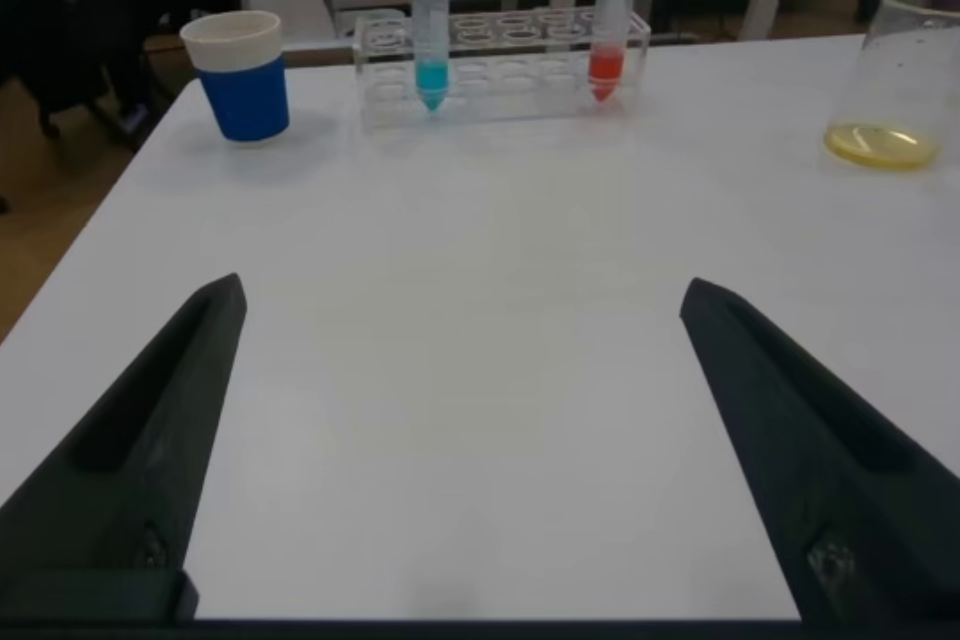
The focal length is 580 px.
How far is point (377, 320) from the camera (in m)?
0.324
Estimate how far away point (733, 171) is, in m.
0.422
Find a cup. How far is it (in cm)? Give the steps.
Pixel: (233, 41)
Opposite edges: (201, 81), (284, 72)
Apparent span = √((284 - 201)² + (81 - 72)²) = 83 px
Real span ≈ 6.4 cm
Depth = focal length × real span / apparent span = 580 × 6.4 / 83 = 44.7 cm
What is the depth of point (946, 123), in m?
0.391
